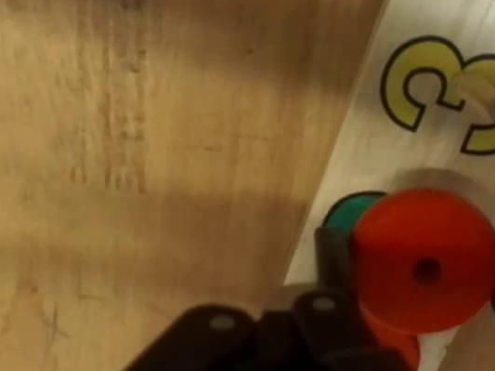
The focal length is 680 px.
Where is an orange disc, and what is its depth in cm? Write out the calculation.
Pixel: (423, 236)
Endpoints: (417, 190), (434, 331)
Span in the image = sqrt((434 - 417)**2 + (331 - 190)**2) = 142 px
Physical span ~ 3.4 cm
Distance from the camera = focal length * physical span / span in the image = 680 * 3.4 / 142 = 16.3 cm
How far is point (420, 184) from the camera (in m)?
0.195
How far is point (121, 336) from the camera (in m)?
0.214
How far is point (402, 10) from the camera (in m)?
0.180
